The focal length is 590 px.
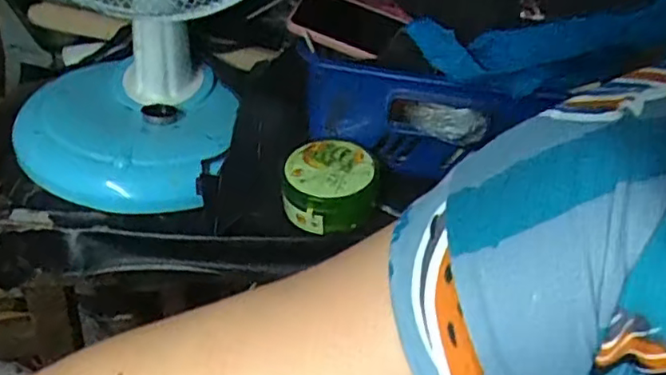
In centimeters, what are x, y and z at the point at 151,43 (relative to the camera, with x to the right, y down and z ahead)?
(-20.6, -16.3, 67.4)

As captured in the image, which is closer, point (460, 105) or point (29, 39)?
point (460, 105)

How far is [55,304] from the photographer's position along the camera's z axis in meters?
0.689

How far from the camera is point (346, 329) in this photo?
0.634 ft

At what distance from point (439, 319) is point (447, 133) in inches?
18.02

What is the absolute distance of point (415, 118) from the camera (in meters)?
0.643

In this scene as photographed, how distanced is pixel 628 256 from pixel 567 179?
0.027 m

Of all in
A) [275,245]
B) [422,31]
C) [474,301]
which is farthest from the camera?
[275,245]

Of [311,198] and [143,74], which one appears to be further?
[143,74]

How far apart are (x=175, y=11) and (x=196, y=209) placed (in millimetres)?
197

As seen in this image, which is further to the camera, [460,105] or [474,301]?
[460,105]

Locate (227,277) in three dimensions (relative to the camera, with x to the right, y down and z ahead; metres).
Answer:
(-0.112, 0.096, 0.631)

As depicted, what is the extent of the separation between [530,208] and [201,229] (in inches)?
19.22

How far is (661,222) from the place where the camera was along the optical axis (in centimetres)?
15.7

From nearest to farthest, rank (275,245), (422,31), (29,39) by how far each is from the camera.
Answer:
(422,31)
(275,245)
(29,39)

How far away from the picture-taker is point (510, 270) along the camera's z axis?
0.567 ft

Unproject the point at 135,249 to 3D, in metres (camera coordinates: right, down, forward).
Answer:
(-0.205, 0.064, 0.615)

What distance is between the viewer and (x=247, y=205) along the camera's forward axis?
2.120ft

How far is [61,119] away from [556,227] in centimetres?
61.7

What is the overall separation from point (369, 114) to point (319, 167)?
3.32 inches

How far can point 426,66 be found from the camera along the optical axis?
0.593 m

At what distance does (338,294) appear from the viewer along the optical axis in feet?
0.683

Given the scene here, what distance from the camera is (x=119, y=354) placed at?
0.218 metres
